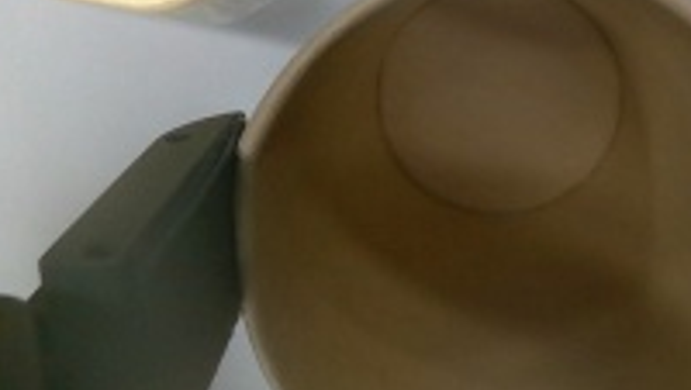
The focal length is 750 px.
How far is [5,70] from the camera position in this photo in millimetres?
383

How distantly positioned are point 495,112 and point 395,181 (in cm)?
2.6

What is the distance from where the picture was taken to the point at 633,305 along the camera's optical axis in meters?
0.103

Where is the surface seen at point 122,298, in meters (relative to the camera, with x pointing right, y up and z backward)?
(-0.018, -0.008, -0.066)

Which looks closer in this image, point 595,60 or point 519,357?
point 519,357

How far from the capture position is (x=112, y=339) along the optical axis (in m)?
0.068

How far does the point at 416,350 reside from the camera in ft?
0.339

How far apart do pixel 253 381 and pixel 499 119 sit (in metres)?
0.295

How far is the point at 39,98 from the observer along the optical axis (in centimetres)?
38.5

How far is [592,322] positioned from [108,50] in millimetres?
312

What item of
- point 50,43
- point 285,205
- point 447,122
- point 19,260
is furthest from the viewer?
point 19,260

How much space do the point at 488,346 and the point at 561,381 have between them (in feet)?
0.042

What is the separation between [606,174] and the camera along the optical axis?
14.9cm

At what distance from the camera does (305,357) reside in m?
0.091

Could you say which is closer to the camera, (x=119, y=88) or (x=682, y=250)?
(x=682, y=250)

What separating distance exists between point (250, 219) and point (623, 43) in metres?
0.079

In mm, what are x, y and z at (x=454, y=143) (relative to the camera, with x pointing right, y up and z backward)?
(24, 11, -162)

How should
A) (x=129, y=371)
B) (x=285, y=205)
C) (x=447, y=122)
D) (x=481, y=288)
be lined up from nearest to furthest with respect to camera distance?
(x=129, y=371) → (x=285, y=205) → (x=481, y=288) → (x=447, y=122)

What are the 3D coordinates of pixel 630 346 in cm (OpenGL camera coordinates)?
(3.7, -2.0, -9.7)

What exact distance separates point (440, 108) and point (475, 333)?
0.200ft

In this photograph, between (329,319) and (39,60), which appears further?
(39,60)

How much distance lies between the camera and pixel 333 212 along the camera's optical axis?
11.6 cm

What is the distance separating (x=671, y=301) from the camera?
0.096 meters
